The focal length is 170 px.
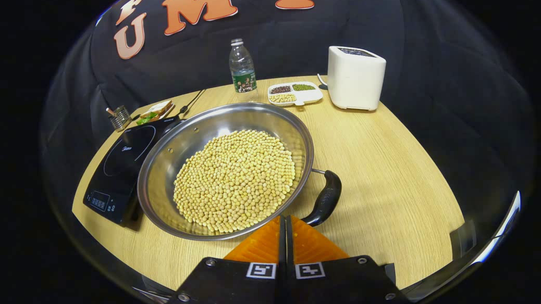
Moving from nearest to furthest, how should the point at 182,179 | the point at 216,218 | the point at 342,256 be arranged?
1. the point at 342,256
2. the point at 216,218
3. the point at 182,179

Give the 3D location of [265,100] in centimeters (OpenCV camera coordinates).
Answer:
(-1.7, -17.5, 47.5)

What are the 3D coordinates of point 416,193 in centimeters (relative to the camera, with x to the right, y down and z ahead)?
(22.6, 7.8, 17.7)

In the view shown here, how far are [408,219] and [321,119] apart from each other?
0.293m

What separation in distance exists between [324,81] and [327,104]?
0.204 m

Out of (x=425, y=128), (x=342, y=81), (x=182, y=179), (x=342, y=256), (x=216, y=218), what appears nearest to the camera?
(x=342, y=256)

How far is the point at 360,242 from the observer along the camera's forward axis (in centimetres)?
15.1

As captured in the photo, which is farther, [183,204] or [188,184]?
[188,184]

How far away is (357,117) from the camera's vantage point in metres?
0.346

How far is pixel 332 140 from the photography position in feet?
0.984

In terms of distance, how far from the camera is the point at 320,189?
22.5 centimetres

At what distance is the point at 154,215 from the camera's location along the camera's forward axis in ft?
0.537

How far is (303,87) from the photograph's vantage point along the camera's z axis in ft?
1.566

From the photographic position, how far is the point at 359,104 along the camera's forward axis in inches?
13.52

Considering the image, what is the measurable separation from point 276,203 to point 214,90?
595 millimetres

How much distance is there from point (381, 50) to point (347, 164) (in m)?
0.682

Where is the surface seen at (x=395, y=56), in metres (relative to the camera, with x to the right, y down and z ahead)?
(0.559, -0.494, 0.467)

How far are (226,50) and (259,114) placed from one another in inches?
20.42

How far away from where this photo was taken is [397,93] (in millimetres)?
591

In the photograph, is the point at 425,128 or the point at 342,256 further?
the point at 425,128

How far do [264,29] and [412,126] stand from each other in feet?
2.750

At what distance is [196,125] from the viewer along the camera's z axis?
12.05 inches

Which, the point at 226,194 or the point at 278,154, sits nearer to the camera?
the point at 226,194
